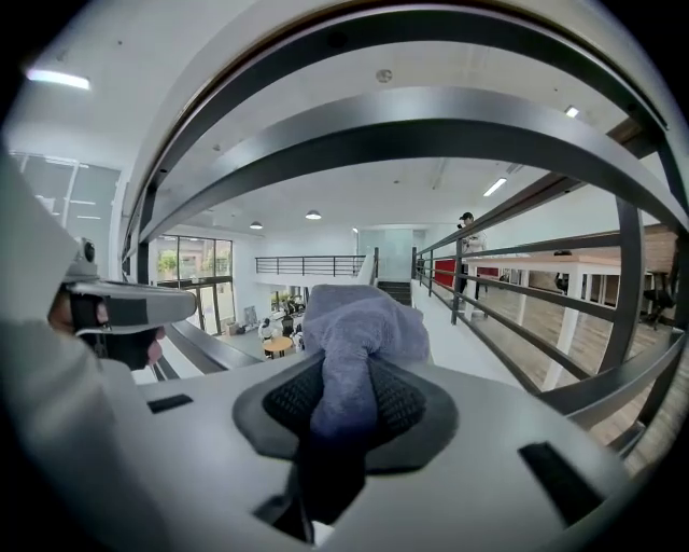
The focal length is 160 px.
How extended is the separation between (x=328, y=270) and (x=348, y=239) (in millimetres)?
1565

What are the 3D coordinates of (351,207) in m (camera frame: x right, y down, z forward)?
(0.283, -2.714, 6.509)

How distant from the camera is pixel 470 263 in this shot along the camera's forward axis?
4.724ft

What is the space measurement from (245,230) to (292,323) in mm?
5130

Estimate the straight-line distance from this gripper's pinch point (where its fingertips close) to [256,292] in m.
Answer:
9.837

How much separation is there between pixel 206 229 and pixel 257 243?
2.991 metres

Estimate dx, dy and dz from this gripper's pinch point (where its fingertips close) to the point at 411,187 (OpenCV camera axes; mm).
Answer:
(2565, -3323, 5448)

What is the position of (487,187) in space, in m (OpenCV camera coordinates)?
(5.026, -3.025, 4.269)

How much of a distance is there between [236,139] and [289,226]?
485.4cm

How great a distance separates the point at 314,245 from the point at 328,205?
190.1cm

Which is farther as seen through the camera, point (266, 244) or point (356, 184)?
point (266, 244)

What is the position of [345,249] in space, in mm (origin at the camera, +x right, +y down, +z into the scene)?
(14, -1006, 7008)

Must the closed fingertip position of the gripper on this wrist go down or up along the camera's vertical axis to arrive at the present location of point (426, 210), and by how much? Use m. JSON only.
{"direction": "up", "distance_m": 2.412}

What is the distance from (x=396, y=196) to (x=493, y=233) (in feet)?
12.937

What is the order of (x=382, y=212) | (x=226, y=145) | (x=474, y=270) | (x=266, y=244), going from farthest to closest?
1. (x=266, y=244)
2. (x=382, y=212)
3. (x=226, y=145)
4. (x=474, y=270)

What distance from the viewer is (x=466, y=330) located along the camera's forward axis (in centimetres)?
128.0

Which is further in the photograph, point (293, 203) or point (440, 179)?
point (293, 203)

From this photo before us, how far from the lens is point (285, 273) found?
7.819 metres

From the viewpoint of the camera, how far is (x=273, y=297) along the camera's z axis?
10571 mm

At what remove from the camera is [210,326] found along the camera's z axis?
614.5 cm

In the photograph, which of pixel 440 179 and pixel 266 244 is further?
pixel 266 244

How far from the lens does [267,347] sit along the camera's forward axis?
480.8cm

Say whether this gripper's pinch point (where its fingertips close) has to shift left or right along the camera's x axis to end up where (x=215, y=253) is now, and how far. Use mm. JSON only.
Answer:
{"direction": "left", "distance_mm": 6146}

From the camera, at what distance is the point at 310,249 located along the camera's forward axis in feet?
24.509

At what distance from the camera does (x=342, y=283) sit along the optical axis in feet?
22.332

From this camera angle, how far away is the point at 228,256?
7.240 meters

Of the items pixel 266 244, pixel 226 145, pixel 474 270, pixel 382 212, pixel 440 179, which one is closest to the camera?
pixel 474 270
